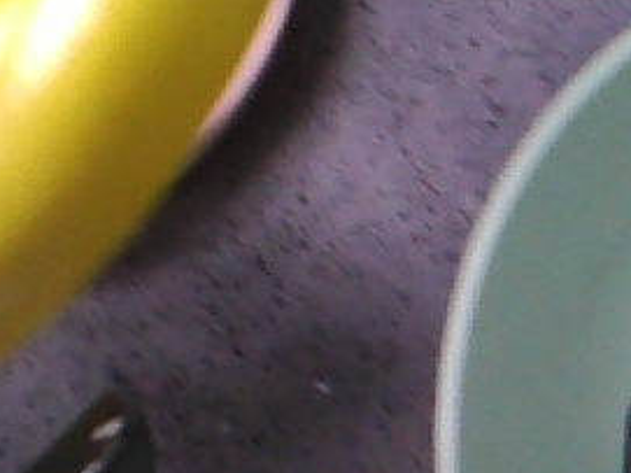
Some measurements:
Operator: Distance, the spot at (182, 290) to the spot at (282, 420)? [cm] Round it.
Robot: around 5 cm
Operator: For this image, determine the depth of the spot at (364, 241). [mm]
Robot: around 324 mm
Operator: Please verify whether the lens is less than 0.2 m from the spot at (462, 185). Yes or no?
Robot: no
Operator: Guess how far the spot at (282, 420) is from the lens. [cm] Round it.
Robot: around 31 cm
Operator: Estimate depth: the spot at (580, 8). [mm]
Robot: around 337 mm
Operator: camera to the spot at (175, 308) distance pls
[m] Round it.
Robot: around 0.33 m
